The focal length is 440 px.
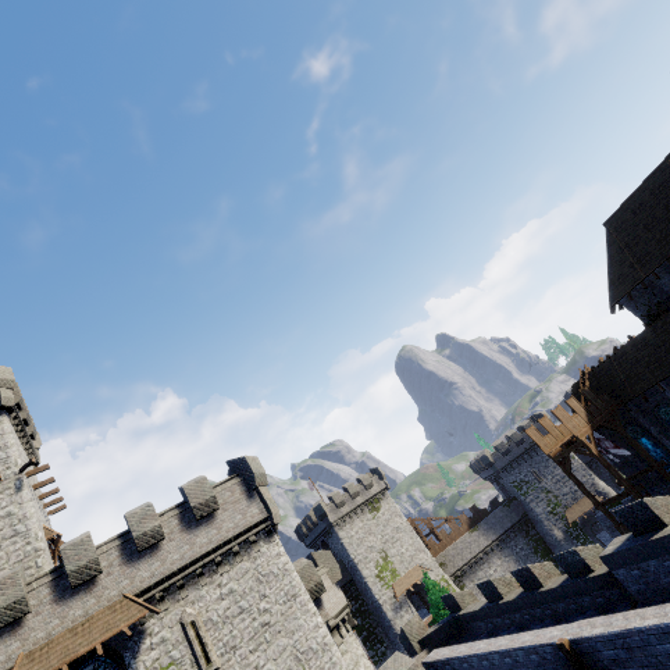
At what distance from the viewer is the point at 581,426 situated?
33840 mm

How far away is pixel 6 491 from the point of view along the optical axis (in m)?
25.5

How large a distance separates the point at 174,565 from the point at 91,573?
12.2ft

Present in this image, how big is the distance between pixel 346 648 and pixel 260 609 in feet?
26.6

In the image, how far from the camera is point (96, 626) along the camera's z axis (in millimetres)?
18687

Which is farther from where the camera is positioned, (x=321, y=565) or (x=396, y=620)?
(x=396, y=620)

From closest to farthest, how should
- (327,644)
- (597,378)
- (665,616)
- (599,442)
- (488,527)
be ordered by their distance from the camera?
(665,616) → (327,644) → (599,442) → (597,378) → (488,527)

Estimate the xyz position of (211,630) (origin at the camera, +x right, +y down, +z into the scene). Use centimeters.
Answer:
(-586, 1363, 2067)

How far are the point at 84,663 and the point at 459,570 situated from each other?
53081 millimetres

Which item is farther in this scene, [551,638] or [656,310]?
[656,310]

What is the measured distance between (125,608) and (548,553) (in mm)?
61112

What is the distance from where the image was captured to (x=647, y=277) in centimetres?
3592

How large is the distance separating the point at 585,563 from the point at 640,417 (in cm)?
2183

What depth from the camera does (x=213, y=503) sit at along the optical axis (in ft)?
76.2

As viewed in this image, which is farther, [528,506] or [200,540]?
[528,506]

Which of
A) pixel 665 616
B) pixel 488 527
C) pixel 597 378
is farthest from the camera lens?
pixel 488 527

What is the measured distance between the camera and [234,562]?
2265 centimetres

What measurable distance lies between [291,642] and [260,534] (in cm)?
494

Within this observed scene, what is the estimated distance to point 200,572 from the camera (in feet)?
71.1

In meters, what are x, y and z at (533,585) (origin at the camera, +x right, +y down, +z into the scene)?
(8.61, 11.14, 21.38)

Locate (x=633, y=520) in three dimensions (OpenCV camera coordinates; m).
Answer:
(10.15, 6.38, 16.88)

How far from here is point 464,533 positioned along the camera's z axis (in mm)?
64710

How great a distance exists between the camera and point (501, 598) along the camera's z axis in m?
23.3
